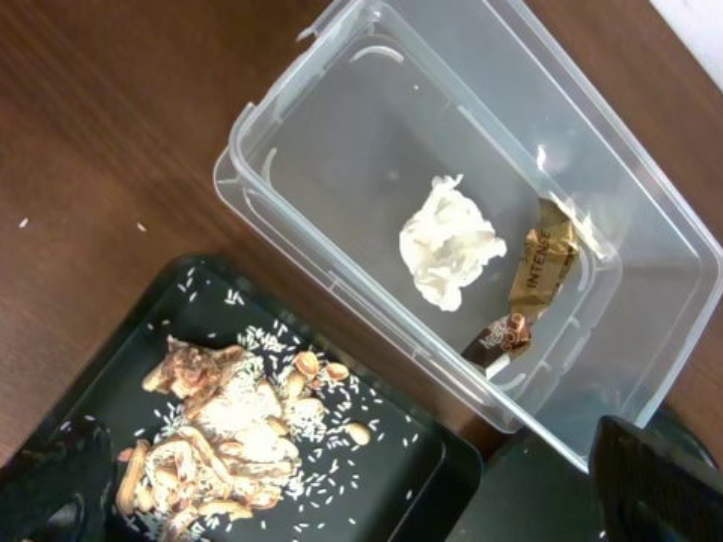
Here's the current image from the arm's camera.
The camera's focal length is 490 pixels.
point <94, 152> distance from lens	12.1 inches
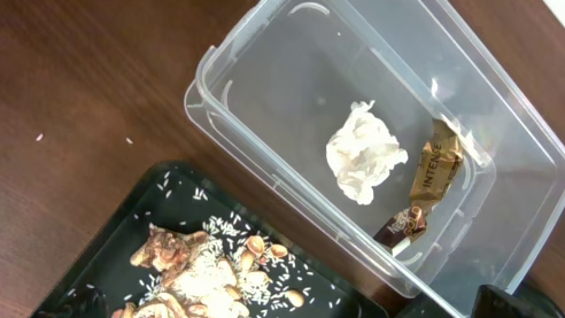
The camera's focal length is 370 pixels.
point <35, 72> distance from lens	12.0 inches
